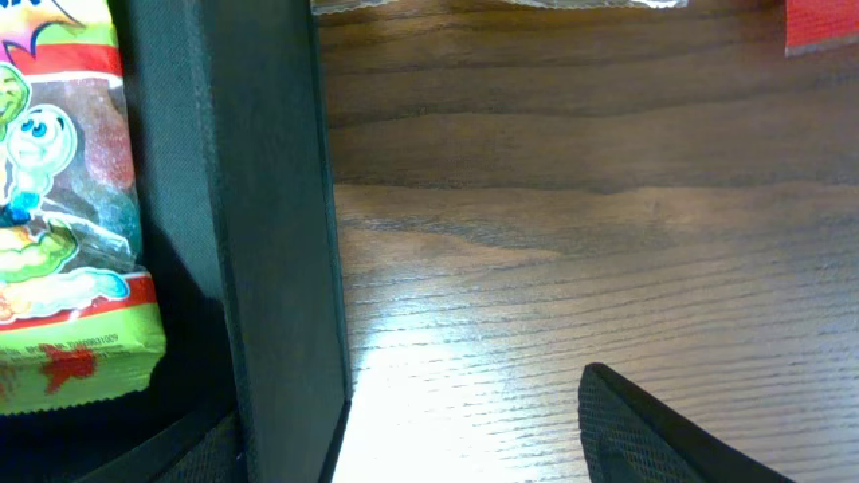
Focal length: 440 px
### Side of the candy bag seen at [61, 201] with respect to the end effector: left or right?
Hmm, left.

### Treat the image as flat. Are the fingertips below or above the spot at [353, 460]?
In the image, the fingertips are above the spot at [353, 460].

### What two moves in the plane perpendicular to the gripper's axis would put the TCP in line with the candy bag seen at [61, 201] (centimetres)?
The gripper should go 10.3 cm to the left and 3.0 cm up.

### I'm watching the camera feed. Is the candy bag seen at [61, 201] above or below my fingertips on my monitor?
In the image, the candy bag seen at [61, 201] is above the fingertips.

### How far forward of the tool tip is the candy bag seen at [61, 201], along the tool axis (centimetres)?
The candy bag seen at [61, 201]: 4.3 cm.

